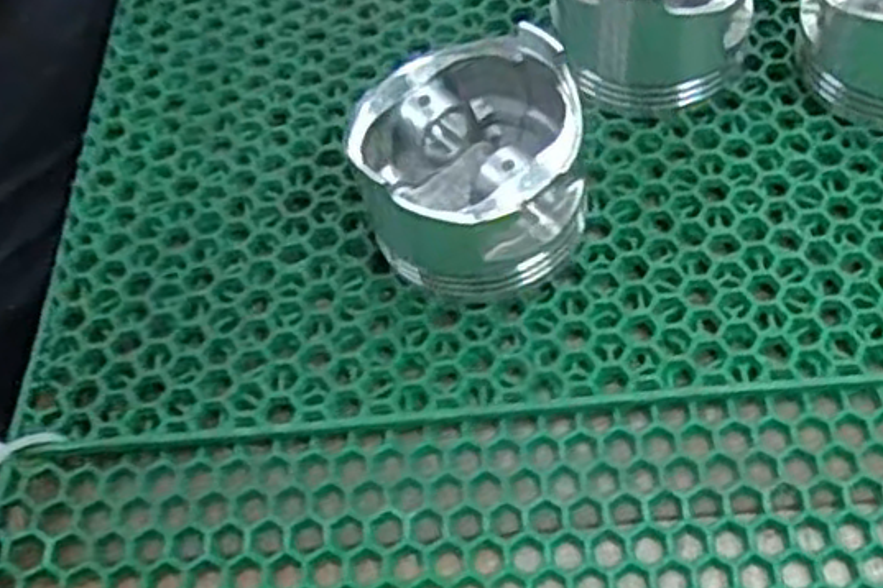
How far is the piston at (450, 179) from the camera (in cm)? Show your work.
Opposite edges: (466, 42), (464, 301)
Physical size ≈ 8.5 cm
Size in the image = sqrt((466 - 464)^2 + (301 - 42)^2) = 259 px
Focal length ≈ 1060 px
Distance = focal length * physical size / size in the image = 1060 * 8.5 / 259 = 34.8 cm
